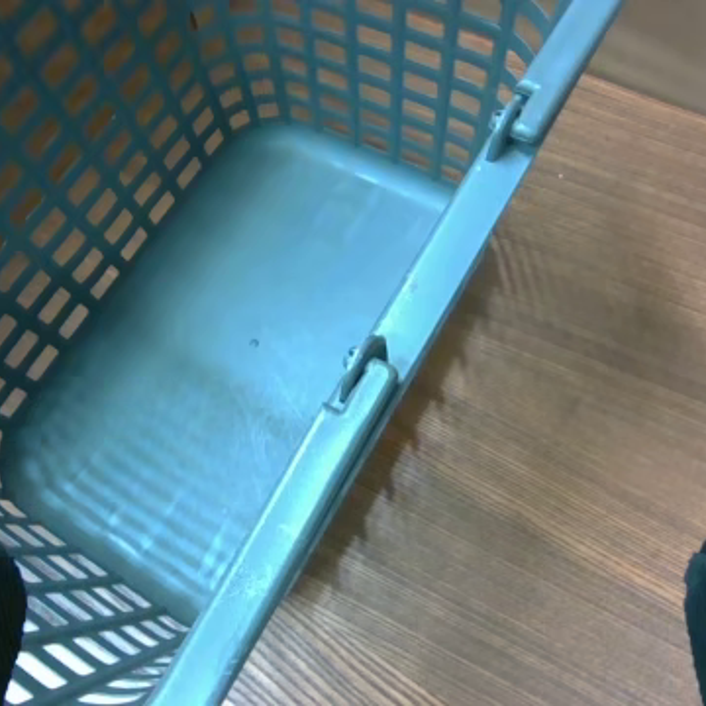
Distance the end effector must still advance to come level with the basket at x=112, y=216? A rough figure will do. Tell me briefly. Roughly 37 centimetres.
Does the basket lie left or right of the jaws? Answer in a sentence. Pretty sure it's left.
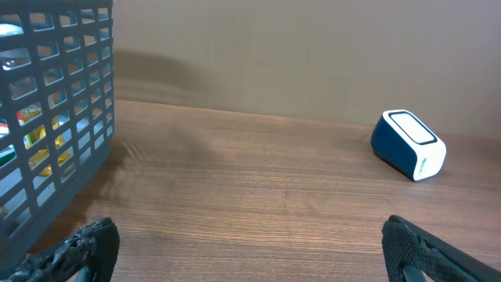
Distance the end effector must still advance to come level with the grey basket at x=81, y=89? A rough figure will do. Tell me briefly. Roughly 22 centimetres.
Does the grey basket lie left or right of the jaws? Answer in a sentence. Pretty sure it's left.
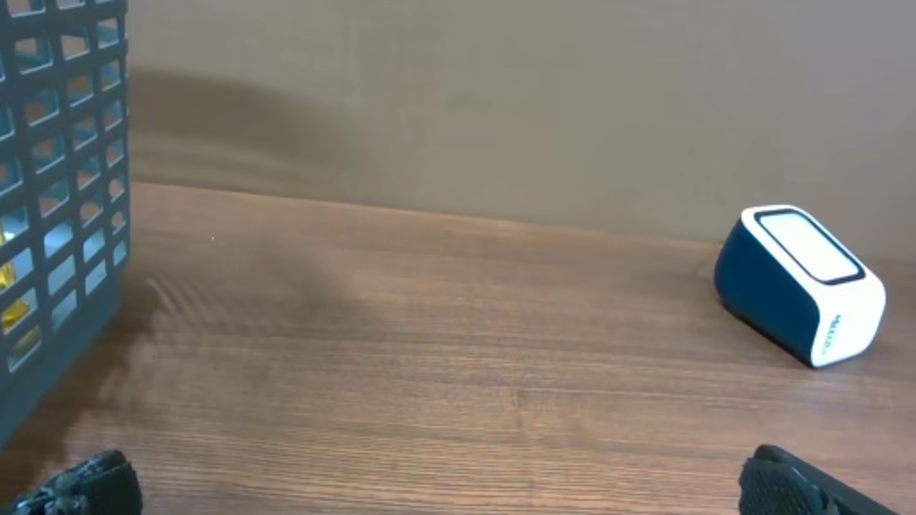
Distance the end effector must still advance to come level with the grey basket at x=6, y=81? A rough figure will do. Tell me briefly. Roughly 17 centimetres.
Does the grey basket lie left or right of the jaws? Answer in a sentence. Pretty sure it's left.
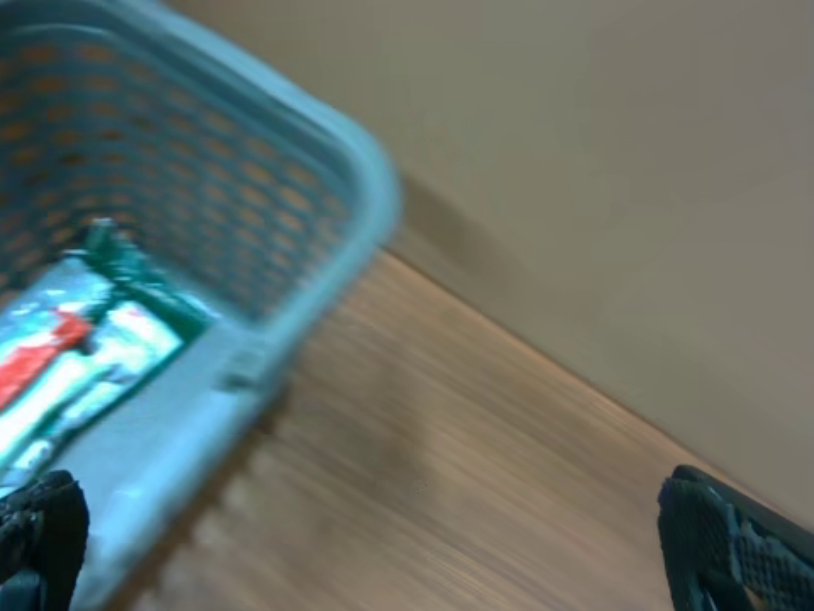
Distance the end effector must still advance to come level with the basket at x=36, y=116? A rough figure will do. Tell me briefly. Roughly 34 centimetres.
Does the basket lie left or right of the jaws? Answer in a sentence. Pretty sure it's left.
